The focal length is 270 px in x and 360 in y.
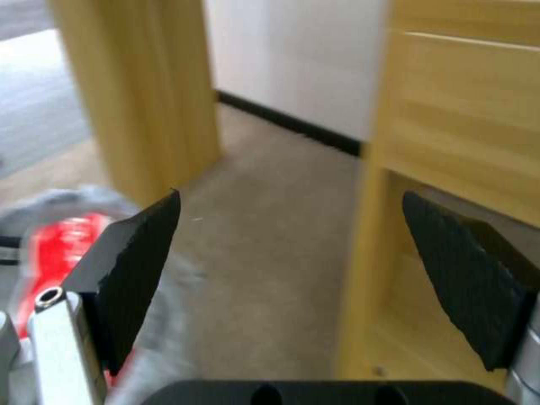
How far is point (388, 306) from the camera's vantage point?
0.542 meters

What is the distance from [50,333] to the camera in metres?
0.063

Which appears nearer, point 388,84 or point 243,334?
point 388,84

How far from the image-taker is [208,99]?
3.213ft

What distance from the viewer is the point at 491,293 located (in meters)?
0.082

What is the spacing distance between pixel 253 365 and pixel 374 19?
76.7cm

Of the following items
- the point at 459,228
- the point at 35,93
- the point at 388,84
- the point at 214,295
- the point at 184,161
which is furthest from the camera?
the point at 35,93

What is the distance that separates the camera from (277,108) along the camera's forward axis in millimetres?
1149

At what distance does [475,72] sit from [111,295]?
0.208 metres

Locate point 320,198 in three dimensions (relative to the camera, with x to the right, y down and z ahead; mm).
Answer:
(156, -12, 895)

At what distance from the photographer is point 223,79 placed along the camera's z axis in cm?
129.6

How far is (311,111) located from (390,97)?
0.872m

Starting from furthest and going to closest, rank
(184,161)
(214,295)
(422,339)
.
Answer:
(184,161), (214,295), (422,339)

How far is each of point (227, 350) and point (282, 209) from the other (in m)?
0.375

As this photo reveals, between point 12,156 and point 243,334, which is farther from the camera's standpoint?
point 12,156

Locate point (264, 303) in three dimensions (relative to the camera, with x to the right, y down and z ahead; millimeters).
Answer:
(-19, 183, 670)

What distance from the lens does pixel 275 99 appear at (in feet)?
3.731

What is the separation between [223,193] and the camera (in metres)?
0.926

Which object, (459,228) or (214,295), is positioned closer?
(459,228)

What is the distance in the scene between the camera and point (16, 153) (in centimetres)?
111.6

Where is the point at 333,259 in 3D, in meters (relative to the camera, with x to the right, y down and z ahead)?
(0.166, 0.113, 0.745)

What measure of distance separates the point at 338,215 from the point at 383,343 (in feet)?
1.258

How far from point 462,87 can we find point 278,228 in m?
0.664
